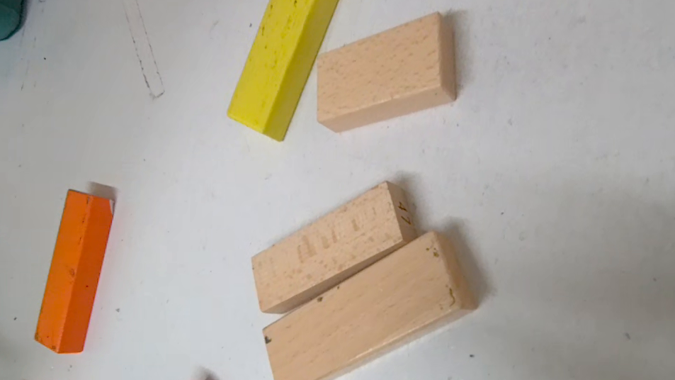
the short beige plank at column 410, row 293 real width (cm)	3.0
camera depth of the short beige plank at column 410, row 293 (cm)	17.5
